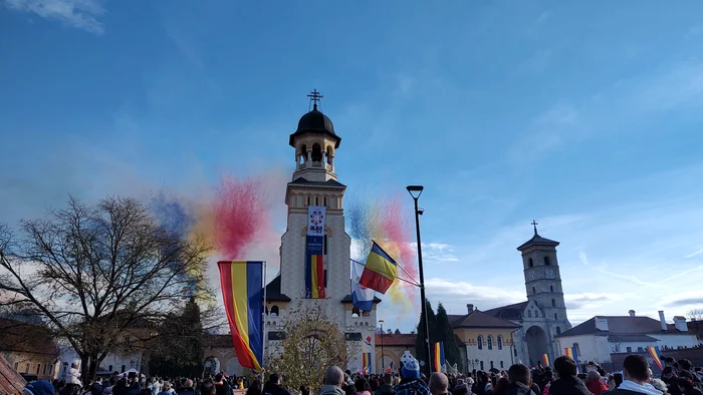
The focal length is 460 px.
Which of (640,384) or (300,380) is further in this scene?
(300,380)

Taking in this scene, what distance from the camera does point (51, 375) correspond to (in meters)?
59.1

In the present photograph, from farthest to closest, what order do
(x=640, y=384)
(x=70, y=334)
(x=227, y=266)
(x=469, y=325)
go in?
(x=469, y=325), (x=70, y=334), (x=227, y=266), (x=640, y=384)

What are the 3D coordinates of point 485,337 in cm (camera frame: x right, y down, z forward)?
(1839, 1922, 6291)

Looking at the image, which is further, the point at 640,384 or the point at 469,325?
the point at 469,325

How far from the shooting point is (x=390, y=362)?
53969 millimetres

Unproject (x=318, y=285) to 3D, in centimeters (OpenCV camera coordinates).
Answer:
(-299, 806, 4206)

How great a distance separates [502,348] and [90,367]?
52079 mm

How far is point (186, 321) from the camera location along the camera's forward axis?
28.2 metres

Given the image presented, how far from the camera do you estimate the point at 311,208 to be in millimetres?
45188

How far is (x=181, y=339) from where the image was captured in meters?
27.5

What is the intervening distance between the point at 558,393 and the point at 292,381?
12.2 metres

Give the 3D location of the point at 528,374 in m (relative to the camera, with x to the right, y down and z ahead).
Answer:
(2.29, 2.29, 5.92)

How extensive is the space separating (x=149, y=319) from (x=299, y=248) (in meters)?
19.1

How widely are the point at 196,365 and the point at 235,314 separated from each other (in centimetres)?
3478

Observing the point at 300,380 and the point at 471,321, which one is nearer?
the point at 300,380

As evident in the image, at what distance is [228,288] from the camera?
13.5 metres

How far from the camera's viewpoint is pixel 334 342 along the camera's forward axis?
19.8 metres

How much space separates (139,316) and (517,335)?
65414 millimetres

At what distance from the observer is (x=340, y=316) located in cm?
4278

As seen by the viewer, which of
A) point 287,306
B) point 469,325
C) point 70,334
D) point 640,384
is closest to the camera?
point 640,384

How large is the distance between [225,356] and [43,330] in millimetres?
23150

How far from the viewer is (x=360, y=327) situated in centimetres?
4262
